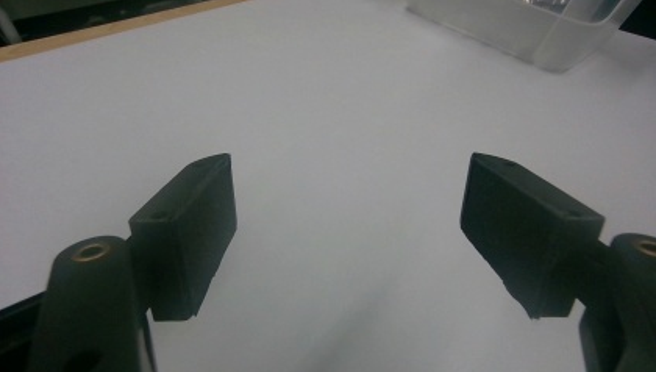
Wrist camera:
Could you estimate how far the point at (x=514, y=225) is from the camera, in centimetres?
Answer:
8.2
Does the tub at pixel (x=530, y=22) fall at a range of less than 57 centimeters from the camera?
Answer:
Yes.
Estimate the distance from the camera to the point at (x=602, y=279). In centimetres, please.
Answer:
6.6
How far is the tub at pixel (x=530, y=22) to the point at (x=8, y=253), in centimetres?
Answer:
44.2
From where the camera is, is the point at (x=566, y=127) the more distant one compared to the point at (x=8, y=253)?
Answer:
Yes.
